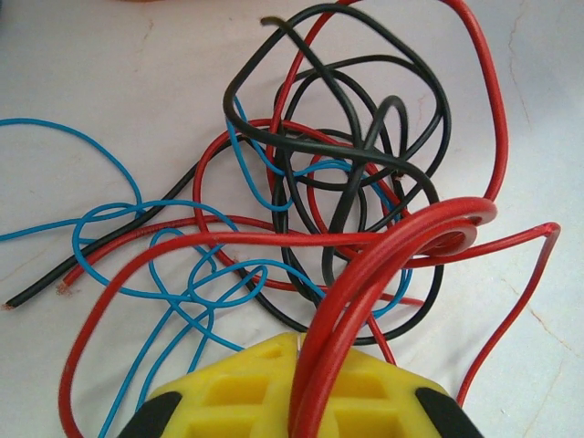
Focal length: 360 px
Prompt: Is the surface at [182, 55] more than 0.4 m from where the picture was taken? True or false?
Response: false

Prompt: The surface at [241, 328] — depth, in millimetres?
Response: Measured from the camera, the surface at [241, 328] is 139 mm away.

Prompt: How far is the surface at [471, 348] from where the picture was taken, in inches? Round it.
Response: The surface at [471, 348] appears at a camera distance of 7 in.

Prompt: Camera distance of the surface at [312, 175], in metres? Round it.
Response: The camera is separated from the surface at [312, 175] by 0.17 m.

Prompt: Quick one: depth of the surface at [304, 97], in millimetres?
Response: The camera is separated from the surface at [304, 97] by 195 mm.

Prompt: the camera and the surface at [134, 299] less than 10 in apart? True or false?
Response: true

